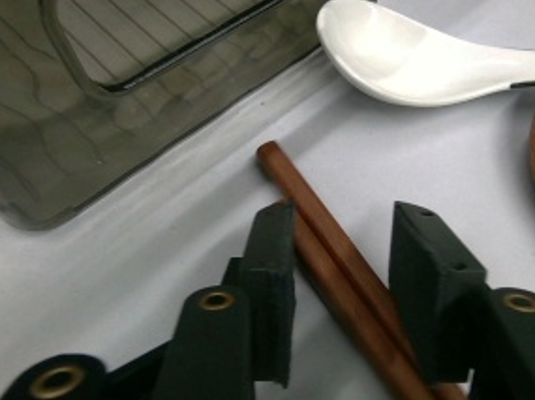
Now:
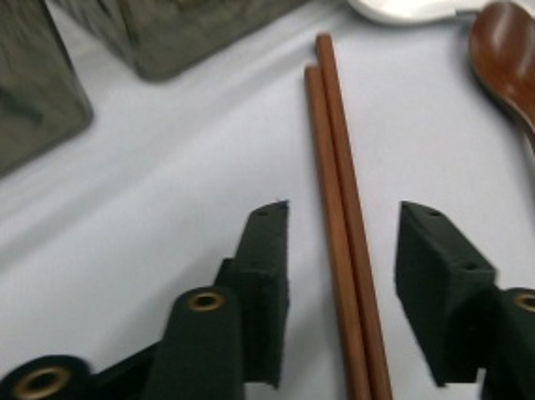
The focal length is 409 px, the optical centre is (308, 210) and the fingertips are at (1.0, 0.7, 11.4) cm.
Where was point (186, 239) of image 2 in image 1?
out of view
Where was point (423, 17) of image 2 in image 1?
[459, 95]
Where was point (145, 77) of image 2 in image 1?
[18, 224]
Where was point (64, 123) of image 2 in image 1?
out of view
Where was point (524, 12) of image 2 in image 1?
out of view
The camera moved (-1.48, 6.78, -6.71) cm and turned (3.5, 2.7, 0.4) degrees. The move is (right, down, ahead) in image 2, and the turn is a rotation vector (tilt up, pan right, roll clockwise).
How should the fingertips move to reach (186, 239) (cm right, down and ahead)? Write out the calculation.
Same point in image 1: out of view, so can't triangulate
Depth ≈ 14.2 cm
Right of the camera = (x - centre x) * depth / focal length = (186 - 308) * 14.2 / 409 = -4.2 cm
Down from the camera = (y - centre y) * depth / focal length = (239 - 210) * 14.2 / 409 = 1.0 cm
Offset = (right, down, depth) - fingertips = (-4.2, 1.0, 14.2) - (1.0, 0.7, 11.4) = (-5.2, 0.3, 2.8) cm
If I closed now, would that point be between the fingertips? no
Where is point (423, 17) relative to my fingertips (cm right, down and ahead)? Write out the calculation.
Same point in image 1: (459, 95)
Lens distortion: small
Corrected for the turn = (459, 95) rotated by (-3.5, -2.7, -0.4) degrees = (435, 122)
Disparity in y = 122 - 17 = 105 px
Pixels from centre = 122 - 210 = -88 px
Depth = (focal length * move down - pixels from centre * move ahead) / disparity = (409 * 6.78 - (-88) * (-6.71)) / 105 = (2773.02 - 590.48) / 105 = 2182.54 / 105 = 20.8 cm
Right of the camera = (x - centre x) * depth / focal length = (423 - 308) * 20.8 / 409 = 5.8 cm
Down from the camera = (y - centre y) * depth / focal length = (17 - 210) * 20.8 / 409 = -9.8 cm
Offset = (right, down, depth) - fingertips = (5.8, -9.8, 20.8) - (1.0, 0.7, 11.4) = (4.8, -10.5, 9.4) cm
If I closed now, would that point be between the fingertips? no
